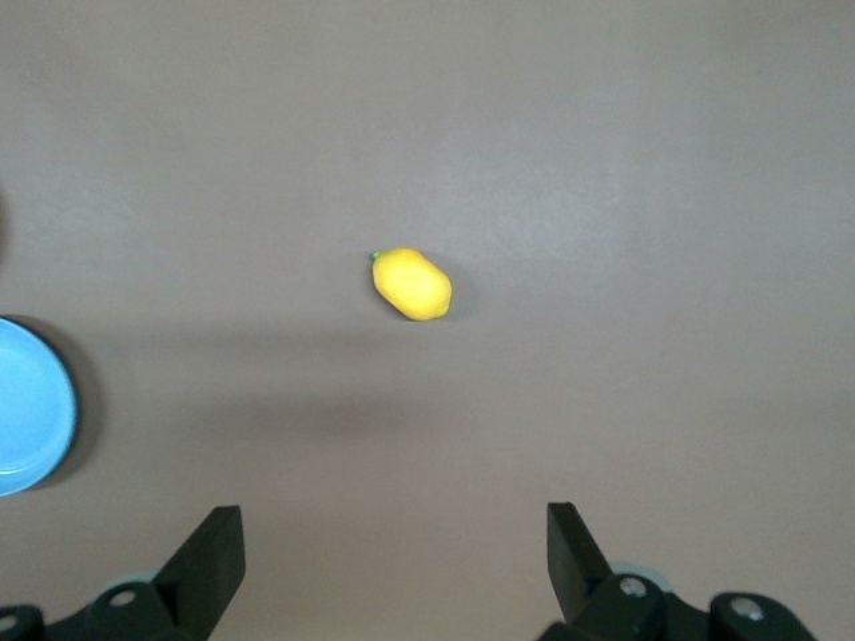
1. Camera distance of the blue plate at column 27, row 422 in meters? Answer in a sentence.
The blue plate at column 27, row 422 sits 0.552 metres from the camera.
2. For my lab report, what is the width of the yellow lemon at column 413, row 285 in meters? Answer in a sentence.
To grasp the yellow lemon at column 413, row 285, the gripper must open about 0.057 metres.
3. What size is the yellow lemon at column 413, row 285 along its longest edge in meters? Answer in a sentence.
The true length of the yellow lemon at column 413, row 285, not its pixel size, is 0.095 metres.
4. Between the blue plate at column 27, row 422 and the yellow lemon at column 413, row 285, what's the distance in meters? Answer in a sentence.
The 3D distance between the blue plate at column 27, row 422 and the yellow lemon at column 413, row 285 comes to 0.447 metres.
